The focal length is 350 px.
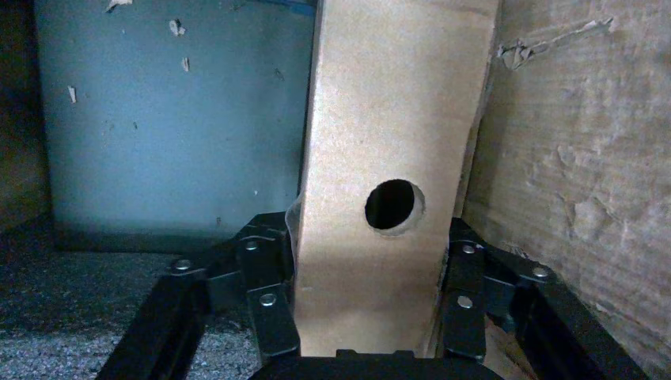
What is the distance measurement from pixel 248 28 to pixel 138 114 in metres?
0.087

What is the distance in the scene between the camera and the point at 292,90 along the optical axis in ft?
0.744

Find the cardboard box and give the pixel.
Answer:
(388,157)

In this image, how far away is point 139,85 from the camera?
20.8 cm

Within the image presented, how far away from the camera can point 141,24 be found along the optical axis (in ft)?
0.648

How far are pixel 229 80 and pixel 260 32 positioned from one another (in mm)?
35

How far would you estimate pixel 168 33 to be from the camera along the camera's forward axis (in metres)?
0.202

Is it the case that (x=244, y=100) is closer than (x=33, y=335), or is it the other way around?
(x=33, y=335)

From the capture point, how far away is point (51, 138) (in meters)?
0.211

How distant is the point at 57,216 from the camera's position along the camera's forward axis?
8.90 inches

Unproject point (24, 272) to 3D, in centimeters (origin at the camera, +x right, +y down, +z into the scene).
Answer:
(-18.4, 4.6, 20.1)

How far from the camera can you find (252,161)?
23.7 cm

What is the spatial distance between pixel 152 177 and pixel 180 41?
88 millimetres

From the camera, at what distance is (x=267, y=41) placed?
0.700 ft

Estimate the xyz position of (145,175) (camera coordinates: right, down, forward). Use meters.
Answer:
(-0.127, -0.012, 0.227)

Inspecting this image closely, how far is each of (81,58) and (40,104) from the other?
39 millimetres

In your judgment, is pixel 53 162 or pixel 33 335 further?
pixel 53 162
